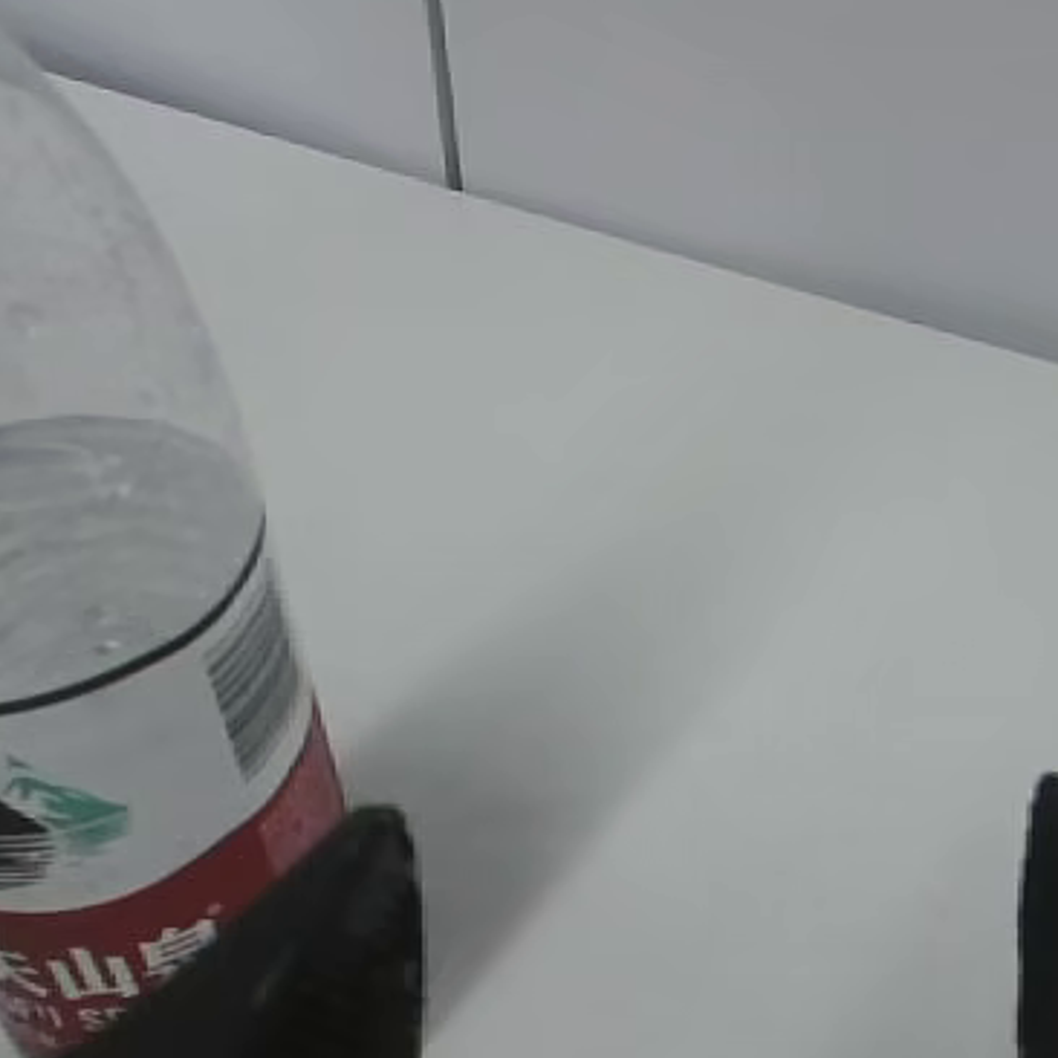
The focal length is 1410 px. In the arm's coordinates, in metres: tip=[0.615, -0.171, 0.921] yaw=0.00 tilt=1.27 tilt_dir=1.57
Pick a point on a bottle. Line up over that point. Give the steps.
Bottle: pixel (39, 536)
Going straight down, the gripper lands: below the image
Gap right in the image ~ -0.079 m
Gap up in the image ~ 0.058 m
Image right, in the arm's axes = (cos(yaw), sin(yaw)) = (cos(0.00), sin(0.00)) = (1.000, 0.000)
Image up, in the arm's axes = (-sin(yaw), cos(yaw)) = (0.000, 1.000)
Move = gap right * image right + gap up * image up = -0.079 * (1.000, 0.000) + 0.058 * (0.000, 1.000) = (-0.079, 0.058) m
New position = tip + move = (0.615, -0.171) + (-0.079, 0.058) = (0.536, -0.113) m
Distance to move = sqrt((-0.079)**2 + 0.058**2) = 0.098 m
Lined up before the move (within 0.02 m)? 0.098 >= 0.02, so no
